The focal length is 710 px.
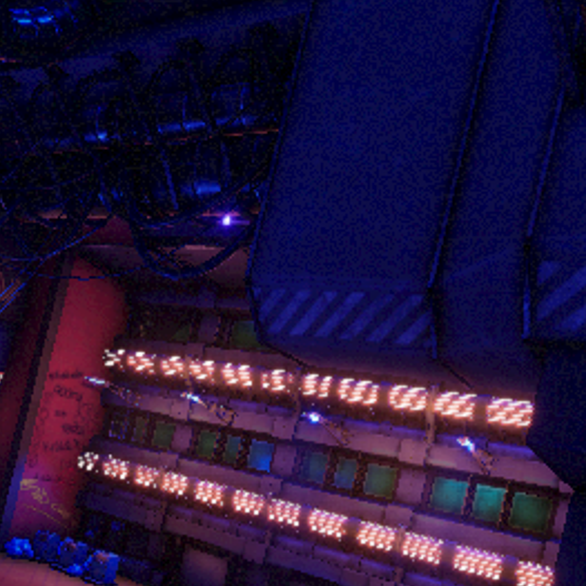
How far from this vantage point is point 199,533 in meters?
26.3

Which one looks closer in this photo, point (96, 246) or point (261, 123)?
point (261, 123)

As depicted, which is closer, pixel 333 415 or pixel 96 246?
pixel 333 415

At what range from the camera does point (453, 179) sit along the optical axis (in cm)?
985

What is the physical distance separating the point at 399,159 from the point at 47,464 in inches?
913

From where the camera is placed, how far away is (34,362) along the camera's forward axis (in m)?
28.1

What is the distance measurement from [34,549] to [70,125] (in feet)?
60.8

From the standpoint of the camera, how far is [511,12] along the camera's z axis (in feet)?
32.9

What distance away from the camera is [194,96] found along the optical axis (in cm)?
1436

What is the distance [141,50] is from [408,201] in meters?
6.56

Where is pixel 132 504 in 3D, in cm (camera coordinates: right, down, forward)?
(-679, 892, 2850)

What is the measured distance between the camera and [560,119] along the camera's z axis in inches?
312

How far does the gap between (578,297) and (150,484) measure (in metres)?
23.3

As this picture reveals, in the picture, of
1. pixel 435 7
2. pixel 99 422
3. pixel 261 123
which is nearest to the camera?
pixel 435 7

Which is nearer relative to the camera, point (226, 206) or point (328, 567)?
point (226, 206)

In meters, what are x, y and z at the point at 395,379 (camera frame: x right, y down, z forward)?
(3.44, 3.13, 24.88)

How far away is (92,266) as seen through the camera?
100ft

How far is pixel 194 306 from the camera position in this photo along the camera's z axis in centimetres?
3033

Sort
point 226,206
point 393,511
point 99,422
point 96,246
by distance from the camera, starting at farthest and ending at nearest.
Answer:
point 99,422 > point 96,246 > point 393,511 > point 226,206

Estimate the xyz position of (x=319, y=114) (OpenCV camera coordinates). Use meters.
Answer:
(0.32, -2.45, 11.37)

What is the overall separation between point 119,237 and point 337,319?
75.8ft

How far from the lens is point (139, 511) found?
28054mm

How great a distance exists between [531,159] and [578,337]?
1913mm
